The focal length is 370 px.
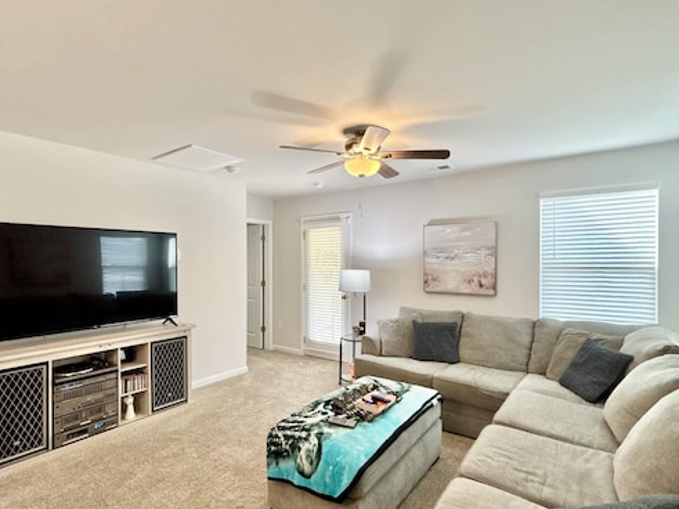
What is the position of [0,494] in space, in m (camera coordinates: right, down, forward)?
(-2.16, 1.53, 2.31)

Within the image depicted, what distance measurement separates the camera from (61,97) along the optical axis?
7.72ft

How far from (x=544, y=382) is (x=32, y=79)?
411 cm

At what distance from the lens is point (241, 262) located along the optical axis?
487 centimetres

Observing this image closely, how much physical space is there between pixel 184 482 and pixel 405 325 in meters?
2.46

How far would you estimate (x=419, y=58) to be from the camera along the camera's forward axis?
190 cm

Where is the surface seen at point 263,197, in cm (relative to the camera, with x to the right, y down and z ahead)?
(-121, -91, 591)

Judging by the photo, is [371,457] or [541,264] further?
[541,264]

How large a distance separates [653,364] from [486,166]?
8.28ft

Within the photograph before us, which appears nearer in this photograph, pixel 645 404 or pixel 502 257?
pixel 645 404

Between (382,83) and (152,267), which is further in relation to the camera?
(152,267)

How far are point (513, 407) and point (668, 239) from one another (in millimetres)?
2230

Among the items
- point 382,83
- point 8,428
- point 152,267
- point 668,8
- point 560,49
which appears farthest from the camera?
point 152,267

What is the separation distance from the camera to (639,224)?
3.38 m

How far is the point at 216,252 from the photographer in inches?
179

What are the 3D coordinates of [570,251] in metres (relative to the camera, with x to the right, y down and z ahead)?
(2.33, -0.03, 3.69)

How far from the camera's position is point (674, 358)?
2170mm

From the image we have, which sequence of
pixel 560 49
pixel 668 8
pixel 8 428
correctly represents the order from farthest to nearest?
pixel 8 428 → pixel 560 49 → pixel 668 8

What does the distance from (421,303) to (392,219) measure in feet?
3.84

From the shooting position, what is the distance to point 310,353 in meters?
5.66

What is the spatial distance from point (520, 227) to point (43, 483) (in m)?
4.61

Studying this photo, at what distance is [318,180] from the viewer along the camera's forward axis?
4.67 metres

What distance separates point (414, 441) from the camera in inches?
89.7
